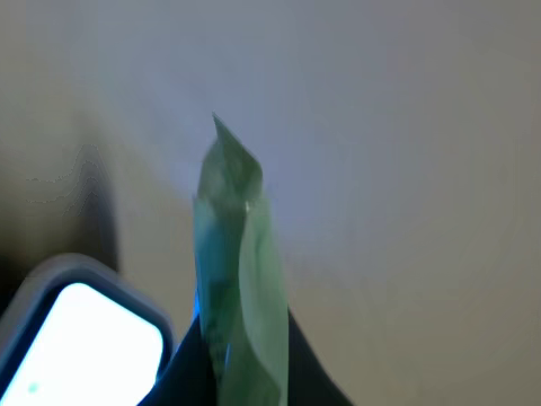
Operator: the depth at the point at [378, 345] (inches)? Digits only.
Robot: 13.1
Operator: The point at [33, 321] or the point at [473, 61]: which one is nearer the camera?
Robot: point at [33, 321]
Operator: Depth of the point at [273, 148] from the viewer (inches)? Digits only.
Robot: 7.6
